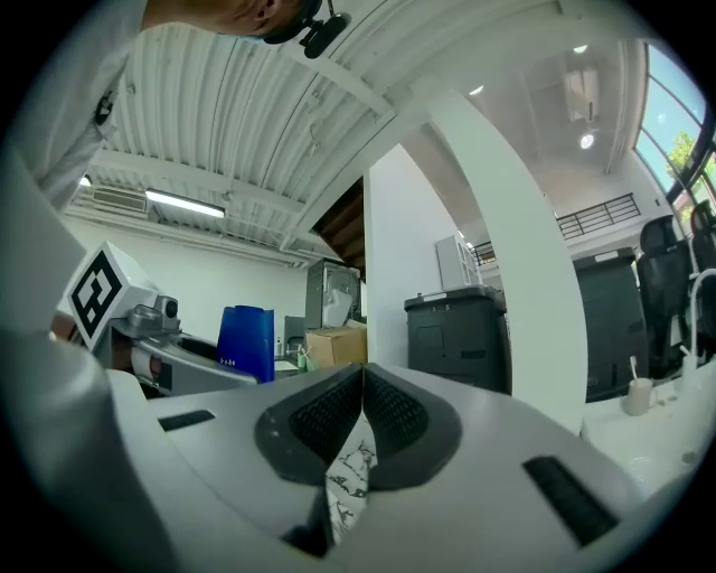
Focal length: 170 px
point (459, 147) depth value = 0.56 m.
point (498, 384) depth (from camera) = 0.59 m.
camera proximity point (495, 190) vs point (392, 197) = Point (495, 190).
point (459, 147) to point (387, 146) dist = 0.97 m.
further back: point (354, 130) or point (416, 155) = Point (416, 155).
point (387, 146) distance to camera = 1.27 m.
